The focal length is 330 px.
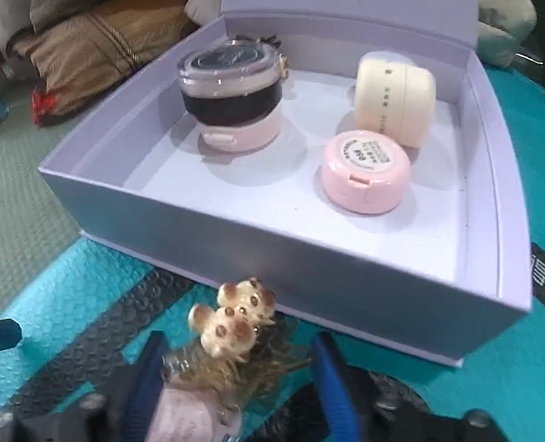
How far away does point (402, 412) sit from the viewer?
6.7cm

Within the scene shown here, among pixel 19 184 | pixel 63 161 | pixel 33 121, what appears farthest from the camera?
pixel 33 121

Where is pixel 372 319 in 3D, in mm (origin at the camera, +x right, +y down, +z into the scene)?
(39, 36, 116)

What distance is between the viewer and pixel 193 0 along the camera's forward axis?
277 mm

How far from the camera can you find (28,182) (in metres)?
0.232

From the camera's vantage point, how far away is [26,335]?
0.138m

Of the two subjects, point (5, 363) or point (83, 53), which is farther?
point (83, 53)

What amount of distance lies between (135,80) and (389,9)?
19.8 cm

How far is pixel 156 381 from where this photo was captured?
8.9 cm

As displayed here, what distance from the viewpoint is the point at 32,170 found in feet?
0.795

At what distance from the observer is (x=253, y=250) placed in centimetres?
11.1

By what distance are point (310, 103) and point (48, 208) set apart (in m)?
0.217

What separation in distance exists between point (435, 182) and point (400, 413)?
0.151 metres

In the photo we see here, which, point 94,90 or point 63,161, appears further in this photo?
point 94,90

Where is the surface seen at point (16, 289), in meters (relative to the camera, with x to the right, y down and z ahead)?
(-0.169, 0.042, 0.162)

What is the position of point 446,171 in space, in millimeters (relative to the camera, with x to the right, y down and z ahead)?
(112, -34, 186)

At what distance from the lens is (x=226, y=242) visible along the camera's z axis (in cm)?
11.3

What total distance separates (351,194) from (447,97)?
0.161 metres

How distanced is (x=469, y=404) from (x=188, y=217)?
146mm

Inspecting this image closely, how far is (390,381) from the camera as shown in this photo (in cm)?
12.1

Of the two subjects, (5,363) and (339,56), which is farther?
(339,56)

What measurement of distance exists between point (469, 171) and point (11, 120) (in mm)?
512

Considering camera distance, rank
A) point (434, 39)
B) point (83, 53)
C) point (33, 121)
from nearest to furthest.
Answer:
point (434, 39)
point (83, 53)
point (33, 121)
